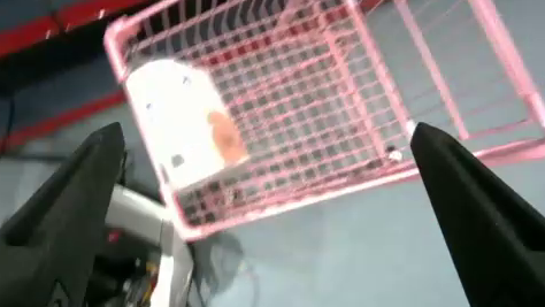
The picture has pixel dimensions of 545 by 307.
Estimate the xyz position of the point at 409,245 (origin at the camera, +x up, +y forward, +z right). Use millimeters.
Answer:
(-273, 1151, 403)

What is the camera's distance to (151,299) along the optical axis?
0.947 metres

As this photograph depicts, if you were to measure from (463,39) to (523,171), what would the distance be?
0.488 meters

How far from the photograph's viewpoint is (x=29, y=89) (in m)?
1.072

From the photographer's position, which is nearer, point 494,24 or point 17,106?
point 494,24

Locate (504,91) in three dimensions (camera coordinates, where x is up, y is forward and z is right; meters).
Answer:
(0.214, 1.357, 0.792)

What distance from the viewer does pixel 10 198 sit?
1.111 meters

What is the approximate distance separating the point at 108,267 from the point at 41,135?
498 millimetres

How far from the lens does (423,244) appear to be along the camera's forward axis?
1.156 m

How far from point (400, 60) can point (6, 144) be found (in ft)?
4.289

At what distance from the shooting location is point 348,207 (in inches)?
44.75

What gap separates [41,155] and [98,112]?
231mm

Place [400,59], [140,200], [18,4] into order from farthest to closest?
[400,59] > [140,200] > [18,4]

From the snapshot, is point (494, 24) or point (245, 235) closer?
point (494, 24)

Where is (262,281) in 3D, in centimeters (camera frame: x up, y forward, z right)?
(-37.6, 110.3, -3.2)

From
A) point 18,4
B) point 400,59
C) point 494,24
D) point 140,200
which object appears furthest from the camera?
point 400,59

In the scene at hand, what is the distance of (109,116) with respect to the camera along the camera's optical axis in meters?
1.127

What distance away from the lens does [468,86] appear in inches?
53.15

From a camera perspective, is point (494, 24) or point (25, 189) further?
point (25, 189)

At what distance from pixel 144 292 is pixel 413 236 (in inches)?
30.93

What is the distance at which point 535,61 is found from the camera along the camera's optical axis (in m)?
1.375

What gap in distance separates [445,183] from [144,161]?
1099mm

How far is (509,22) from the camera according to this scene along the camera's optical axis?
4.503 ft
